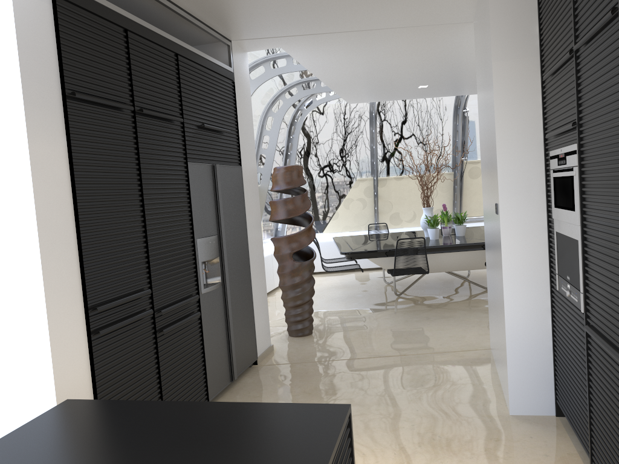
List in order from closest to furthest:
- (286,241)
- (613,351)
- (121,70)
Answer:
(613,351) < (121,70) < (286,241)

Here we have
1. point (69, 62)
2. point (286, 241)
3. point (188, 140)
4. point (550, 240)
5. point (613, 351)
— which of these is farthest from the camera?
point (286, 241)

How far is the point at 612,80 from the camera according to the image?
80.0 inches

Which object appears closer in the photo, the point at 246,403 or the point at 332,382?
the point at 246,403

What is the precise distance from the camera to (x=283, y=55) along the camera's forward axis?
21.5 ft

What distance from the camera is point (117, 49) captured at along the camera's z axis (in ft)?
10.0

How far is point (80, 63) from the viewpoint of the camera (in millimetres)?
2729

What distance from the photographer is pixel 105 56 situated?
2937 mm

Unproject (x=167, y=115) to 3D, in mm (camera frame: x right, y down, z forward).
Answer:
(-926, -764, 3501)

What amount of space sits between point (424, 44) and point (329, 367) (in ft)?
10.6

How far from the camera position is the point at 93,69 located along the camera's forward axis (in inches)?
111

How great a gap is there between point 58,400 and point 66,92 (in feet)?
4.78

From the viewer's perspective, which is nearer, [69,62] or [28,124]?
[28,124]

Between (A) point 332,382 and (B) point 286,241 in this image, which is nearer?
(A) point 332,382

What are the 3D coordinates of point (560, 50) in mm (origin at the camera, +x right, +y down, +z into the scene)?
(1290, -935, 2759)

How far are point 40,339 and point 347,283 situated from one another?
22.1ft

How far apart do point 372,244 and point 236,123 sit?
3.21 metres

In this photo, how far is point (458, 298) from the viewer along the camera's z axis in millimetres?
7086

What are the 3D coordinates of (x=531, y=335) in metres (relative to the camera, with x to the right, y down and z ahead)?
(1.40, 0.65, 3.38)

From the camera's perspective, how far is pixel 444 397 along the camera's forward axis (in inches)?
150

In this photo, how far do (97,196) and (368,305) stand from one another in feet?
15.7

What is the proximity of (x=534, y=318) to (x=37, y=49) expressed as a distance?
10.3 feet

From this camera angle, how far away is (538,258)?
10.9 feet
